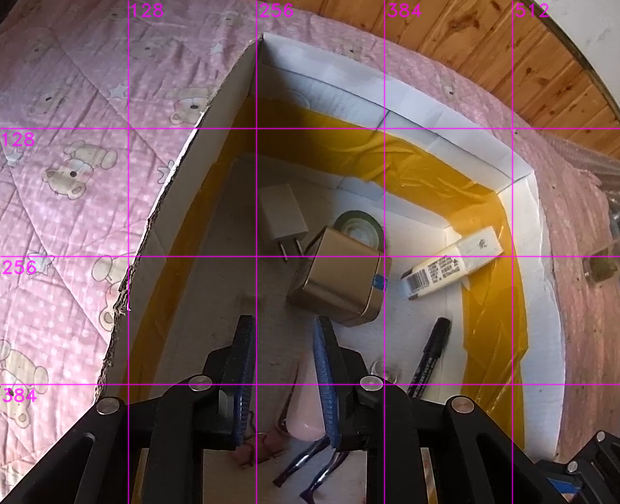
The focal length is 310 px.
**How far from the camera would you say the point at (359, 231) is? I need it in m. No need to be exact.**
0.25

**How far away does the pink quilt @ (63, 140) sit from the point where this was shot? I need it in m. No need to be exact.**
0.19

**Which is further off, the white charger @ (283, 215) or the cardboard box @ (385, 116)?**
white charger

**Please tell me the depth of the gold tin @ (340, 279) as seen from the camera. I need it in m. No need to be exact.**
0.18

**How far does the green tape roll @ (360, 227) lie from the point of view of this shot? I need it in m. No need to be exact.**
0.25

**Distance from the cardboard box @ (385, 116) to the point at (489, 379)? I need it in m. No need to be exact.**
0.20

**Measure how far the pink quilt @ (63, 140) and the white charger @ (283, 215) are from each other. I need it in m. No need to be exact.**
0.22

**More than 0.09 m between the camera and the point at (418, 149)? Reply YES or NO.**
YES

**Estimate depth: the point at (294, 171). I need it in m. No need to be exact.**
0.24

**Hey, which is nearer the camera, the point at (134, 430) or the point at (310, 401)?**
point at (134, 430)

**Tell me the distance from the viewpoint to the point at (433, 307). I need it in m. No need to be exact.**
0.26

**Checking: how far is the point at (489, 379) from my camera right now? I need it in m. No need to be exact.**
0.19

